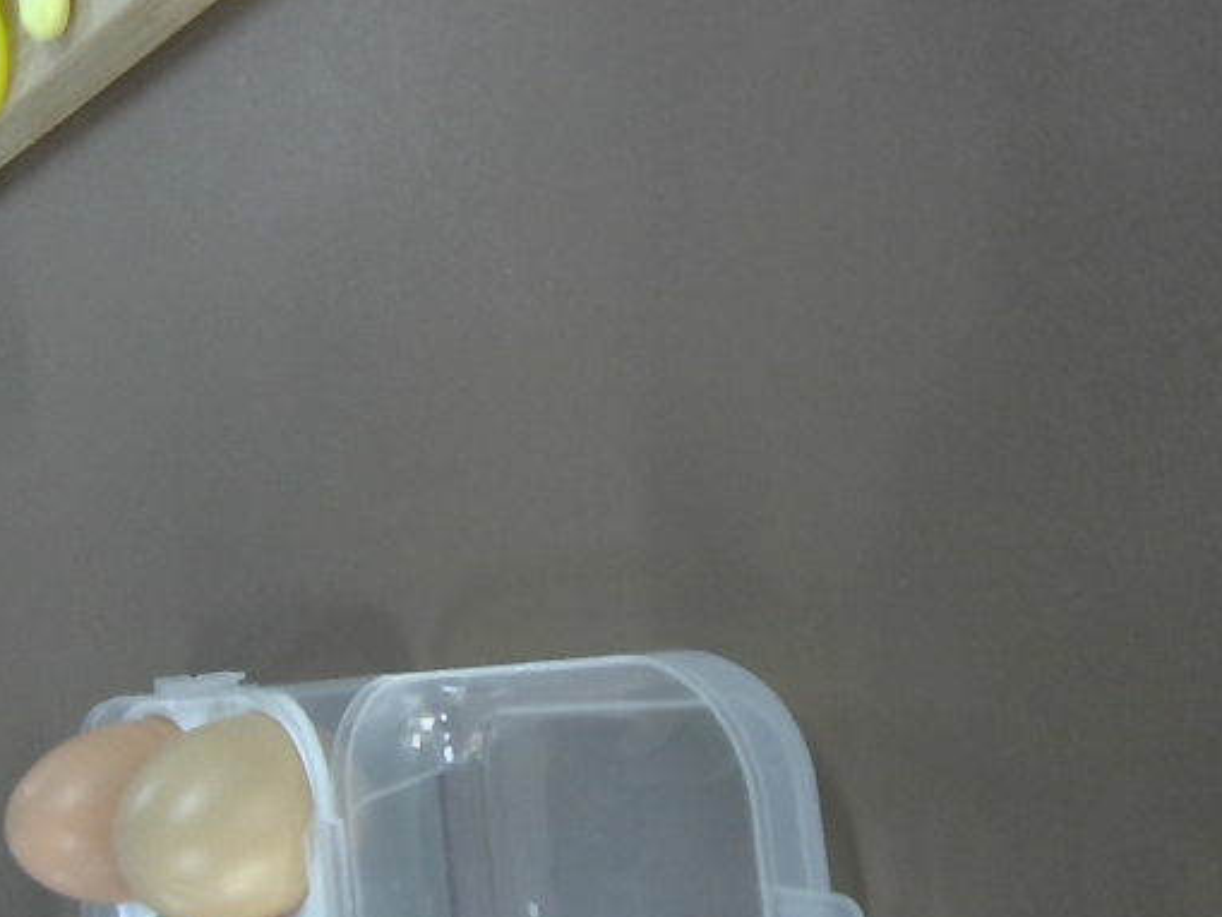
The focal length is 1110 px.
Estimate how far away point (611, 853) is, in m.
0.216
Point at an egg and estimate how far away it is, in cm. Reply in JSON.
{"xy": [61, 807], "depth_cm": 24.1}
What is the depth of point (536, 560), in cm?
23.5
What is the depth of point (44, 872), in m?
0.239
